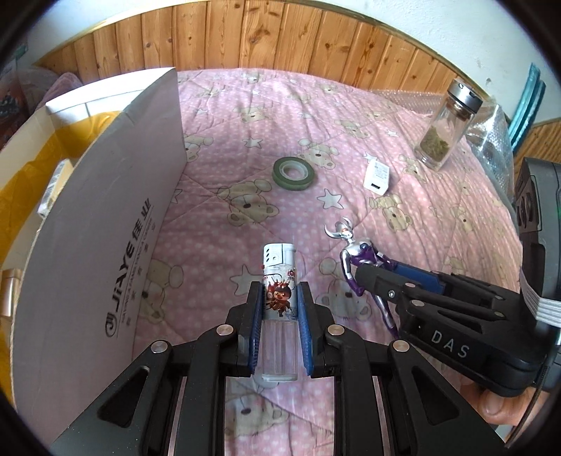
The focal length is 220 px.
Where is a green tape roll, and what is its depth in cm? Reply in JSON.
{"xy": [283, 165], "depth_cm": 24.2}
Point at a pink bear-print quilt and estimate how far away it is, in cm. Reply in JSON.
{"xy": [447, 220], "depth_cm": 25.3}
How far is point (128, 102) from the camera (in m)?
0.098
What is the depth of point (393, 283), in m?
0.116
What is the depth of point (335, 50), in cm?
38.7
